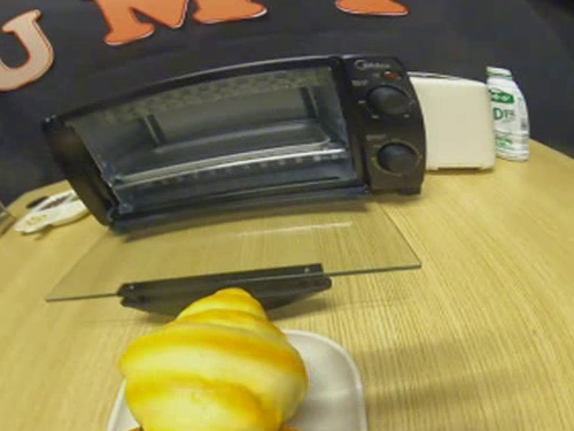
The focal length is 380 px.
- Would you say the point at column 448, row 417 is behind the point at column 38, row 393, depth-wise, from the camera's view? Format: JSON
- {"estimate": false}
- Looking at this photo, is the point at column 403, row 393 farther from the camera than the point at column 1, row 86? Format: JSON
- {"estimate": false}
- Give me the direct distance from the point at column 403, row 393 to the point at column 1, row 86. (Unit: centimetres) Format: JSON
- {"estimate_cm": 121.2}
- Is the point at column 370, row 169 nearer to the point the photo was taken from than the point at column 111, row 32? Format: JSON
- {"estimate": true}
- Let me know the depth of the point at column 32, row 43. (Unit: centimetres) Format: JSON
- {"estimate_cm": 74.1}
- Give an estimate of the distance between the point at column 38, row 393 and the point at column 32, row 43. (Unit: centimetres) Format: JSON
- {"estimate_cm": 100.1}
